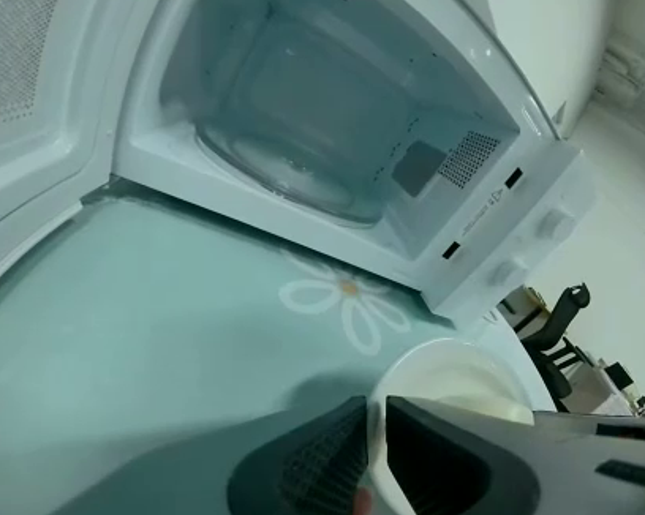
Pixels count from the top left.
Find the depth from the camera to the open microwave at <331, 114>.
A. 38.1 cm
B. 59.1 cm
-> A.
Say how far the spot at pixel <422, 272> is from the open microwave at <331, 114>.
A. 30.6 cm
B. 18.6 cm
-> A.
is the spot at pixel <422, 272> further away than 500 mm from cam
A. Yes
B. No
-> B.
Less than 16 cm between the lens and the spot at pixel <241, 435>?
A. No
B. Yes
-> B.
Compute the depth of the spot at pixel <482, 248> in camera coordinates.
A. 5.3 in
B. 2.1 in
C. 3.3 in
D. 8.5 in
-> D.
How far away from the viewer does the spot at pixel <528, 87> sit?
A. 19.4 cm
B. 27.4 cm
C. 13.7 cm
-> C.
